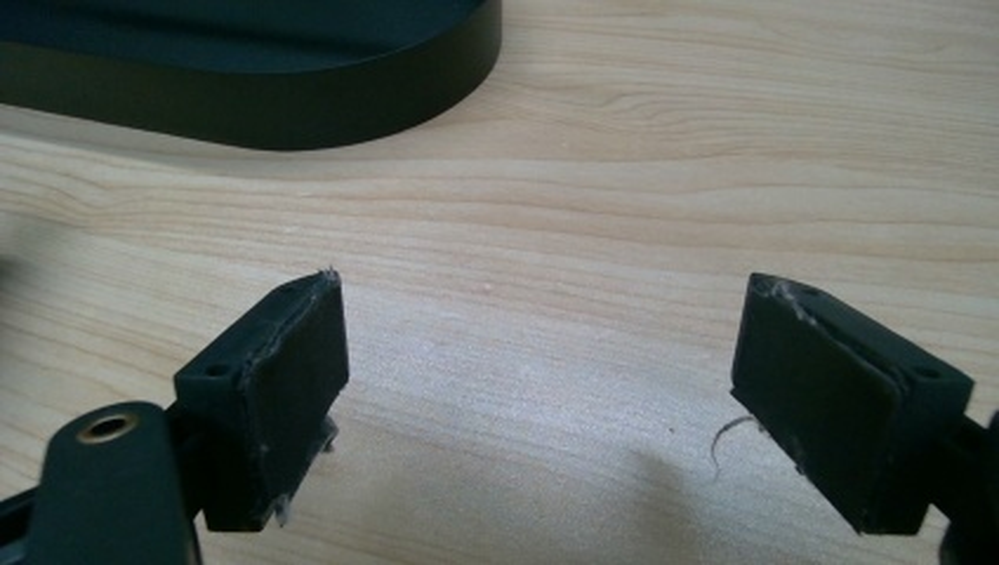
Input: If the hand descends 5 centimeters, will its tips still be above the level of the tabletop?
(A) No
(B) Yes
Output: A
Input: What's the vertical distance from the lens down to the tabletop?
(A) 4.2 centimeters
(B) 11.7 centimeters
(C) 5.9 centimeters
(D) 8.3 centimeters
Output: B
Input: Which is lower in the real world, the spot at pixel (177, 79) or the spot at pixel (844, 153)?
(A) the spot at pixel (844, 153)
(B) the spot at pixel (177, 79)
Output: A
